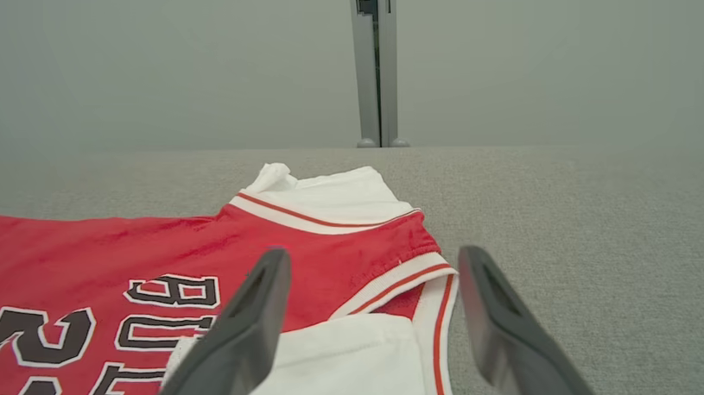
Work out how far the point at x=628, y=215 is from the camera's viewpoint. Write numbers in words.
Answer:
thirty-four centimetres
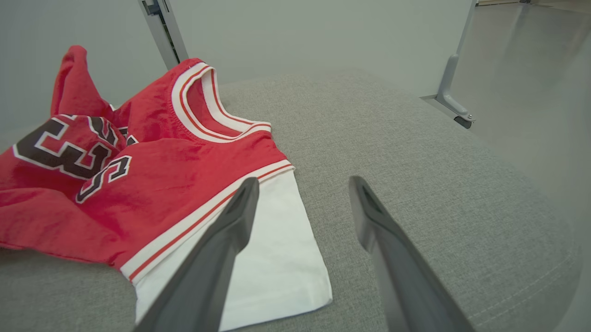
Work out how far the metal post @ x=161, y=32 is from the camera's viewpoint. Write numbers in words.
Answer:
sixty-five centimetres
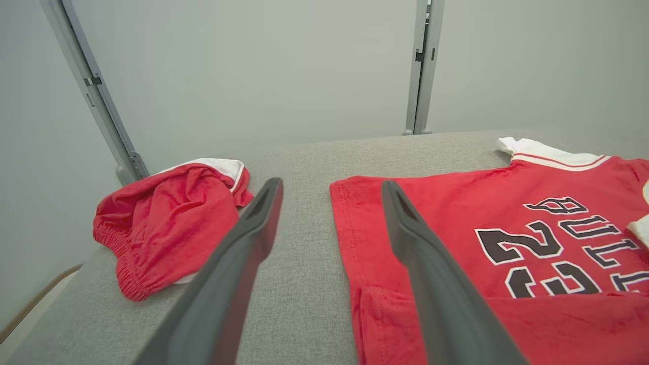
Work out how far the shorts @ x=168, y=223 is from the camera's viewpoint. Write numbers in words.
Answer:
twenty-five centimetres
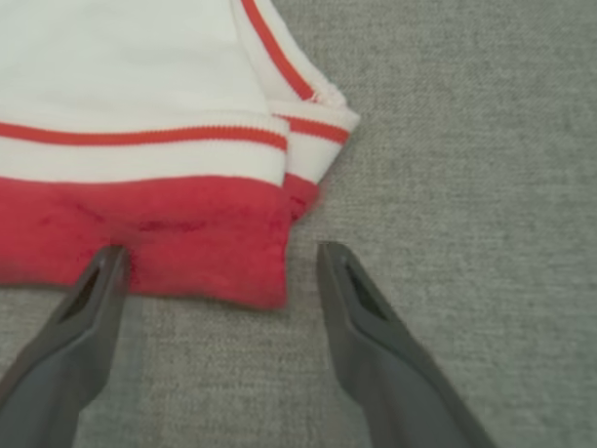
Work out how far the white sleeve @ x=19, y=55 is from the camera's viewpoint. Write numbers in words.
Answer:
twelve centimetres
